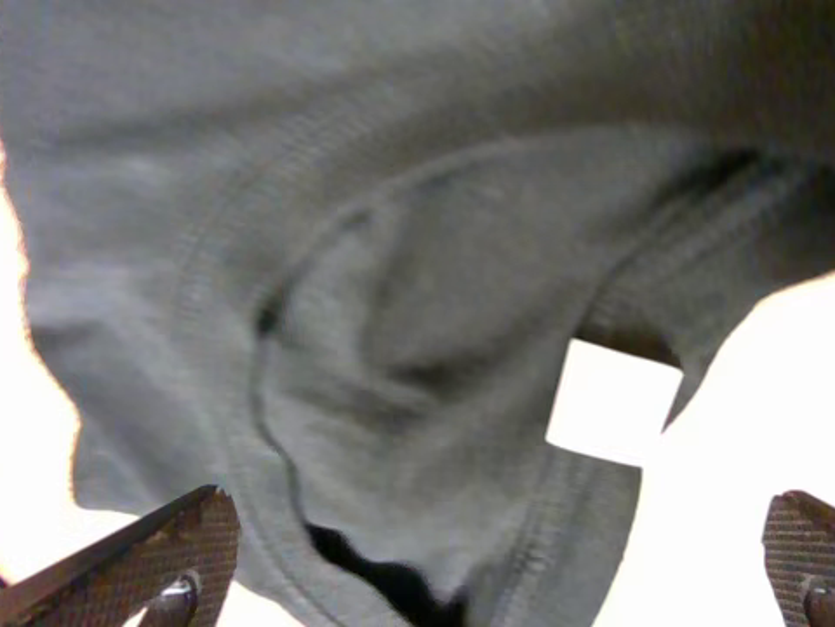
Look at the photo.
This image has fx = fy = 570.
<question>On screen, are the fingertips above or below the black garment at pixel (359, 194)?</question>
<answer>below</answer>
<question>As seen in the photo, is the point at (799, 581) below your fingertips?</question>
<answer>yes</answer>
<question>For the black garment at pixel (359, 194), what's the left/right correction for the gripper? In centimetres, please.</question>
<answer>left by 4.1</answer>
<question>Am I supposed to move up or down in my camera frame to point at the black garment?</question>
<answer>up</answer>
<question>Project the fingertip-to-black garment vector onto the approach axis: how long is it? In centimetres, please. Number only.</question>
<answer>9.0</answer>
